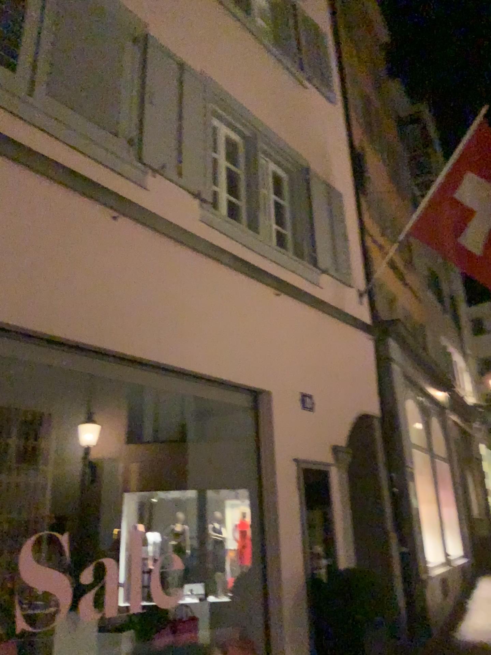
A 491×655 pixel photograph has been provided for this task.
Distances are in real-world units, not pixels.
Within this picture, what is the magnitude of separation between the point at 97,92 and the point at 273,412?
2.80 meters

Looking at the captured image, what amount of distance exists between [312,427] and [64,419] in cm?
213

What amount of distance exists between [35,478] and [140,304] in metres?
1.57

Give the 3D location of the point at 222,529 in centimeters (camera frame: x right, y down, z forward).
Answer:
(-18, 173, 453)

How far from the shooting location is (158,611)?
362 centimetres

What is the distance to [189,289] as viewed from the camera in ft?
13.5

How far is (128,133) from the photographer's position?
13.2 ft

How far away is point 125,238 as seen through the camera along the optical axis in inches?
147

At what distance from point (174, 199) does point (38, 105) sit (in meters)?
1.17

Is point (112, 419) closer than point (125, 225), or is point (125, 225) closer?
point (125, 225)

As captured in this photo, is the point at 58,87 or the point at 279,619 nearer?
the point at 58,87

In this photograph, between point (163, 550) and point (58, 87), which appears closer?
point (58, 87)

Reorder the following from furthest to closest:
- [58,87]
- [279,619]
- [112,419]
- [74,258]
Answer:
[112,419] → [279,619] → [58,87] → [74,258]

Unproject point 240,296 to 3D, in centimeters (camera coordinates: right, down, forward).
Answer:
(-3, -20, 461)

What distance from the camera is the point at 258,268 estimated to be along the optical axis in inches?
193

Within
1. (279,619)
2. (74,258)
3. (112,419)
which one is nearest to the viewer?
(74,258)

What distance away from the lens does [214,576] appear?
4.46 meters

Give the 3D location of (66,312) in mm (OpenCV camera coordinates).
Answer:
(-1049, -50, 3229)

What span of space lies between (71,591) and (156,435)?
1762 millimetres

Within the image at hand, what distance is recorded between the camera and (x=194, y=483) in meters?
4.88

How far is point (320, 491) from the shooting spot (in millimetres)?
4527

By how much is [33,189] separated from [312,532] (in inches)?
128

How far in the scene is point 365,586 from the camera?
407 centimetres
